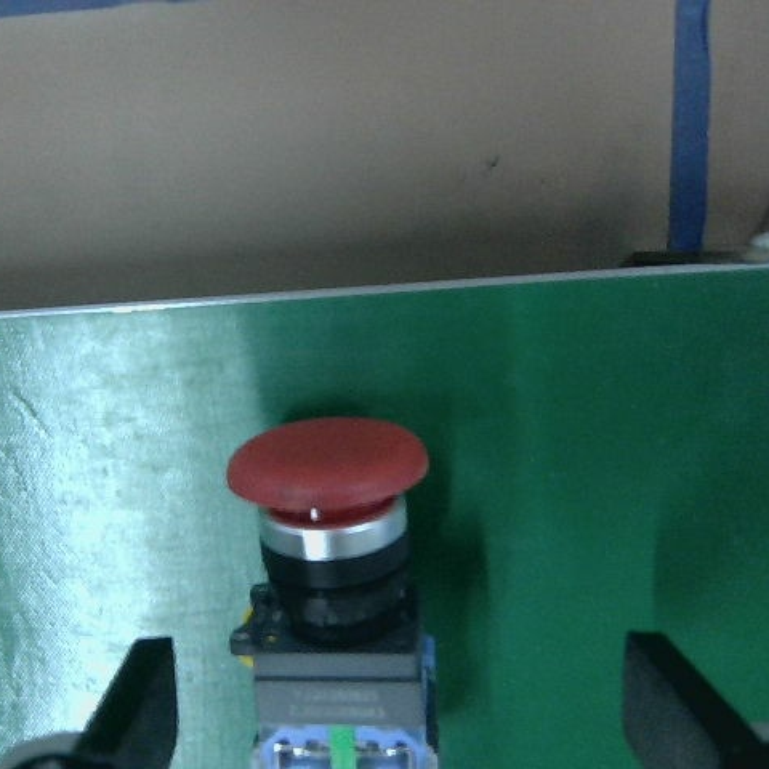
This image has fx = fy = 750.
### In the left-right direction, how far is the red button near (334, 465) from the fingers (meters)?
0.013 m to the left

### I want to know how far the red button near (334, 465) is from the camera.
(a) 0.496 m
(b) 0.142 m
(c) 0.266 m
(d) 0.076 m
b

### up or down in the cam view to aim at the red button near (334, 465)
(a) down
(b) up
b

